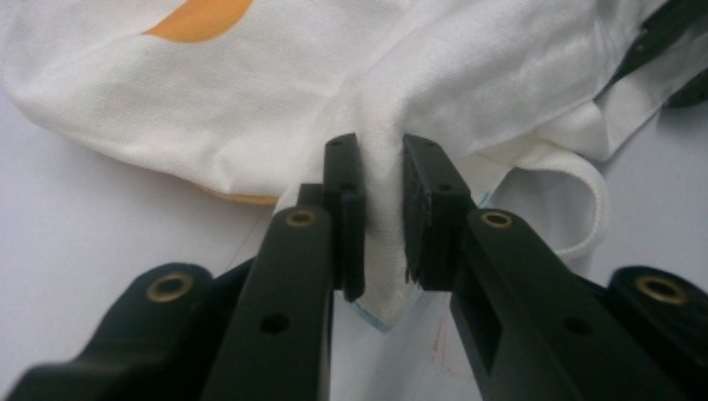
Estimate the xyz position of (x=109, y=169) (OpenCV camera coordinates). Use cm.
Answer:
(-12.6, -1.6, 18.4)

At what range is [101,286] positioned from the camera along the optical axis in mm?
159

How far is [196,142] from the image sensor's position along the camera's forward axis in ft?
0.468

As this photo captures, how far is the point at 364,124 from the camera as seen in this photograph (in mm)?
113

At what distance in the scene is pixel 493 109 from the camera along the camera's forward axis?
12.0cm

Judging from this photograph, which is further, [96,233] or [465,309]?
[96,233]

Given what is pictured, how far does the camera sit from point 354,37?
0.145 m

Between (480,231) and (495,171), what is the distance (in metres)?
0.084

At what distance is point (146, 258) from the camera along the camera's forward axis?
16.3 centimetres

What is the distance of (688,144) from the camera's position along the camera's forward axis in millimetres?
175

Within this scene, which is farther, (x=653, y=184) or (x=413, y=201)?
(x=653, y=184)

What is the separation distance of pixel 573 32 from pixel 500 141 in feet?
0.135

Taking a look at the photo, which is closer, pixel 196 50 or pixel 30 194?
pixel 196 50

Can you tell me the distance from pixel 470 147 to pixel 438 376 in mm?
87

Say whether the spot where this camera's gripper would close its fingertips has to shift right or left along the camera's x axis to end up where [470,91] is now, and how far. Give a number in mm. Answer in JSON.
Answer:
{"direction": "right", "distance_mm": 32}

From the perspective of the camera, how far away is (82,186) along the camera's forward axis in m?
0.181

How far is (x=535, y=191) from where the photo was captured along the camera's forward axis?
16.7cm

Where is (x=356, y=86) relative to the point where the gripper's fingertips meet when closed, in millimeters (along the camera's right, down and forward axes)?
(-4, -35, 19)

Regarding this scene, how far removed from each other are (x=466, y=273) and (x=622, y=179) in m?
0.136

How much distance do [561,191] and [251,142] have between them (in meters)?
0.140

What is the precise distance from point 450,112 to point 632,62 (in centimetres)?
11.5

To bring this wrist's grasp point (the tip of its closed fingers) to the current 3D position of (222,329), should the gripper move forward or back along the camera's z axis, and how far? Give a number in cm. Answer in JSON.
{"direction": "back", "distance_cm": 3.9}

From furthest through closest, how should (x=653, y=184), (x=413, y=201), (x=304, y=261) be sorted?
(x=653, y=184) > (x=413, y=201) > (x=304, y=261)

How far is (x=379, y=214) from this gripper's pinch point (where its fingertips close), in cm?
0.9

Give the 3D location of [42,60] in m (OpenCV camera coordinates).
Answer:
(-0.129, -0.058, 0.149)

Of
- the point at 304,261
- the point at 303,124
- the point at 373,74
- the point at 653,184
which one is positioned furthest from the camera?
the point at 653,184

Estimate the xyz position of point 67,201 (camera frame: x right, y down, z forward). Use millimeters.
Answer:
(-142, 0, 178)
